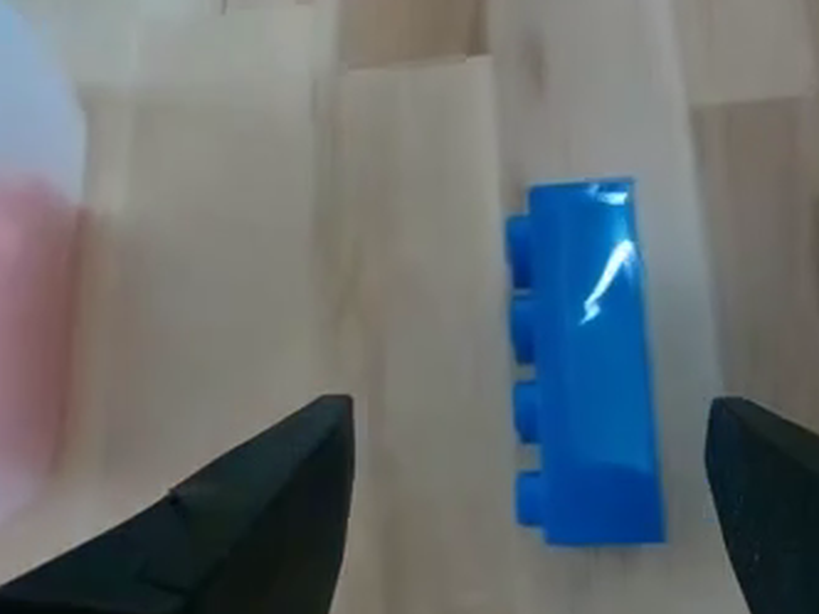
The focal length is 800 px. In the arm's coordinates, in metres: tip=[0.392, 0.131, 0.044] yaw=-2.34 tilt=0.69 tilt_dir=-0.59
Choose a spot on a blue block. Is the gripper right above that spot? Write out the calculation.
Blue block: at (588, 363)
Where the gripper would land: (555, 461)
Error right in the picture ≈ 0.006 m
Error up in the picture ≈ 0.015 m
Picture right, in the arm's axes = (cos(yaw), sin(yaw)) = (cos(-2.34), sin(-2.34)) = (-0.696, -0.718)
Picture up, in the arm's axes = (-sin(yaw), cos(yaw)) = (0.718, -0.696)
Move = error right × picture right + error up × picture up = 0.006 × (-0.696, -0.718) + 0.015 × (0.718, -0.696) = (0.007, -0.015) m
Goal = tip + move = (0.392, 0.131) + (0.007, -0.015) = (0.399, 0.116) m
Length of the move = √(0.007² + (-0.015)²) = 0.017 m
Lined up (within 0.02 m)? 0.017 < 0.02, so yes
